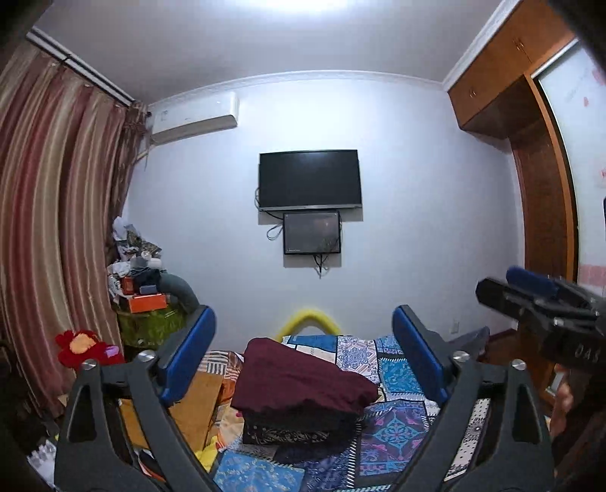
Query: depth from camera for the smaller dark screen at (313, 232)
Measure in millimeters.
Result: 1590 mm
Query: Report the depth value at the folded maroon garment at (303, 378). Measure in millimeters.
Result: 473 mm
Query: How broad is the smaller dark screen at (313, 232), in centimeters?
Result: 38.8 cm
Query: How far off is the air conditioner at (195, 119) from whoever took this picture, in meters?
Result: 1.547 m
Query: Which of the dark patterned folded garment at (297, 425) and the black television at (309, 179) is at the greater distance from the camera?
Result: the black television
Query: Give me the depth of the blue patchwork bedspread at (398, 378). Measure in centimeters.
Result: 70.2 cm
